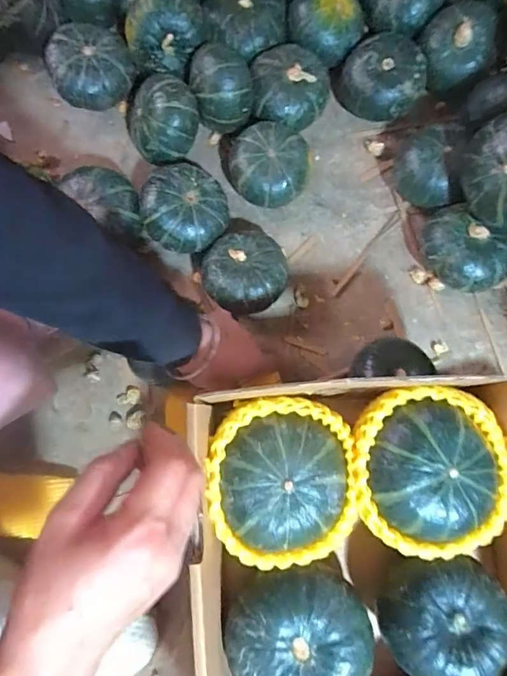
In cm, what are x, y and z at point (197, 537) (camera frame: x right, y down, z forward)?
(-4.0, 14.5, 31.9)

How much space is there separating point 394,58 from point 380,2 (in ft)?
0.333

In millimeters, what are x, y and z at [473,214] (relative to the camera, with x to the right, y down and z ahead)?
(234, -132, 468)

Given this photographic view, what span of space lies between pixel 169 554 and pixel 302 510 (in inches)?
5.48

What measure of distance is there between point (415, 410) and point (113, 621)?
0.818 ft

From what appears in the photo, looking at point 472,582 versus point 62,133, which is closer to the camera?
point 472,582

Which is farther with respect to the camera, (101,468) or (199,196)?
(199,196)

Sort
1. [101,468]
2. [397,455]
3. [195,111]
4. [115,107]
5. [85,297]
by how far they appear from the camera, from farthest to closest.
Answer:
1. [115,107]
2. [195,111]
3. [397,455]
4. [85,297]
5. [101,468]

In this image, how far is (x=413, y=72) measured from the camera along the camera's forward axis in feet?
1.659

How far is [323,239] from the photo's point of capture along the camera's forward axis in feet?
1.777

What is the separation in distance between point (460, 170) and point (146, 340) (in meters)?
0.366

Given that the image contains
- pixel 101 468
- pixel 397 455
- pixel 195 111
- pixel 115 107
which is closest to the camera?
pixel 101 468

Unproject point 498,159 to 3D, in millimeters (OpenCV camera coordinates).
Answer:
(235, -171, 422)

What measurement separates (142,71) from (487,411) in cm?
53.6

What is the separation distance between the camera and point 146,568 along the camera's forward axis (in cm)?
20.9

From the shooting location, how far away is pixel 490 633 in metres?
0.310

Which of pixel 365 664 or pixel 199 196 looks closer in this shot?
pixel 365 664

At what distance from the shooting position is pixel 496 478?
0.339m

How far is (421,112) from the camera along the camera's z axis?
0.565m

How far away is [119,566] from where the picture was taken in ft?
0.672

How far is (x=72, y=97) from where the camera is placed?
536mm

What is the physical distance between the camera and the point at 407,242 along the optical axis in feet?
1.772

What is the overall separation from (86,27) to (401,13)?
38.2 centimetres
